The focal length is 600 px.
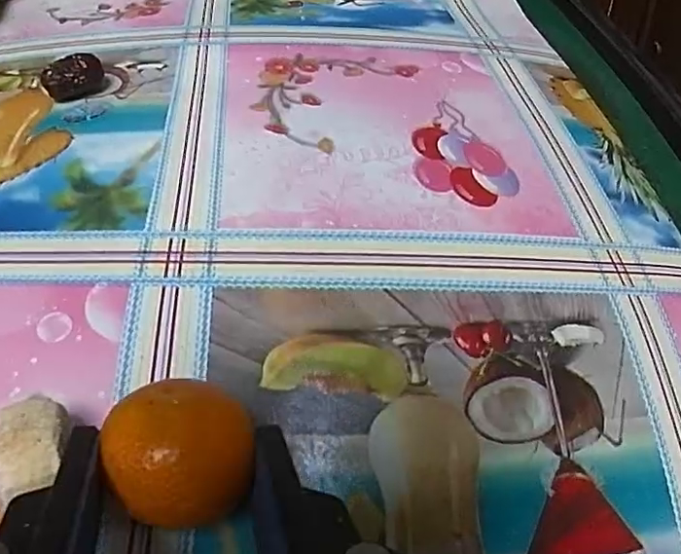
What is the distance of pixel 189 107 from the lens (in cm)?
22.1

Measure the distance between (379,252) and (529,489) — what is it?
0.081m

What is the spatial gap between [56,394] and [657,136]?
27.1 cm

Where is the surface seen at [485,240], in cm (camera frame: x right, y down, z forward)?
(4.7, -1.2, 18.8)

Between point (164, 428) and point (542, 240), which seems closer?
point (164, 428)

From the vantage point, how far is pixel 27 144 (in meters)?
0.199

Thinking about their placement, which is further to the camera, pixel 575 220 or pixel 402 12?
pixel 402 12

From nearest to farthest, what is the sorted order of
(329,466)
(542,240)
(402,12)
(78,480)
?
(78,480) → (329,466) → (542,240) → (402,12)

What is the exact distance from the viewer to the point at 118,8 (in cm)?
28.7

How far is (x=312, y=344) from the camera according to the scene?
0.154m

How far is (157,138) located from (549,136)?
15.7 centimetres

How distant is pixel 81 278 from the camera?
0.519 feet

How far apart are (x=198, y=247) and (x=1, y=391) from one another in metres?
0.070

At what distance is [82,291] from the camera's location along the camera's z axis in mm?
155

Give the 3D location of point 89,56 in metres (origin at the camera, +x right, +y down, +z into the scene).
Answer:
(-0.098, -0.092, 0.218)

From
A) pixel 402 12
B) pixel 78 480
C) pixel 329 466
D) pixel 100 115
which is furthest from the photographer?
pixel 402 12

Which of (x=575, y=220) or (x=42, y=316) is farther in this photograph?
(x=575, y=220)

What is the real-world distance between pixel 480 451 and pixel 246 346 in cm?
6.5

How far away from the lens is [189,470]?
10.1 cm

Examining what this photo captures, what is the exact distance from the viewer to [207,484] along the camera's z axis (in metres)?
0.102

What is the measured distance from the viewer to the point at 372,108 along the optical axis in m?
0.232

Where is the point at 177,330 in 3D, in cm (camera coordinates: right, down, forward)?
(-4.2, 1.4, 15.1)

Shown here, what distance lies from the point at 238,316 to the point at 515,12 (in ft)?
0.898
